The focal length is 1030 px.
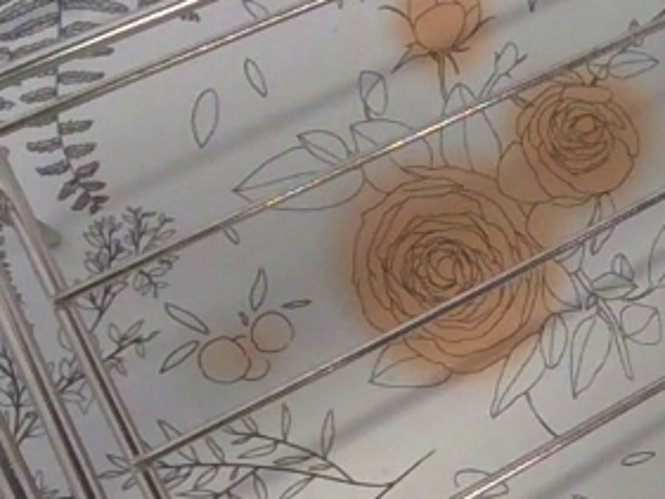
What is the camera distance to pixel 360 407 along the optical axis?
0.648ft

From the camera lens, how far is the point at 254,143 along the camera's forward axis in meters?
0.21

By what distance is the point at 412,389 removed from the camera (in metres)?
0.20

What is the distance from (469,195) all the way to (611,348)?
43mm

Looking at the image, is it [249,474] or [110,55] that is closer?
[249,474]

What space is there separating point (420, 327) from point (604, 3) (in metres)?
0.09

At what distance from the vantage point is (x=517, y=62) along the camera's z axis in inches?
8.72

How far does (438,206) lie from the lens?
21.1 centimetres

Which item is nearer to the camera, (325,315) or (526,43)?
(325,315)

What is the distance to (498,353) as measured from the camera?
20.2 centimetres

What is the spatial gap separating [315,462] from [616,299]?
0.230ft

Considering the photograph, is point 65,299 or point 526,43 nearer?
point 65,299

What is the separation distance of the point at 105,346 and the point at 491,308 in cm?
7.5

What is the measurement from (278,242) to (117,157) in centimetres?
3.5

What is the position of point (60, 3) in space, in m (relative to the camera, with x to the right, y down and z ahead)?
(-0.054, -0.049, 0.219)

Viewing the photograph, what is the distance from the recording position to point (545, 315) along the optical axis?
8.08 inches

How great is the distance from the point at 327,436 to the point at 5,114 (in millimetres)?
89

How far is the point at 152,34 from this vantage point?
0.717 ft

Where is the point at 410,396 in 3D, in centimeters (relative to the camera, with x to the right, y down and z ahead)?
(1.6, 2.9, 19.9)

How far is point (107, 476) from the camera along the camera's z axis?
0.19m

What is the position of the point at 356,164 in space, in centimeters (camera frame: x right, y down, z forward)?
(0.6, -1.7, 21.2)
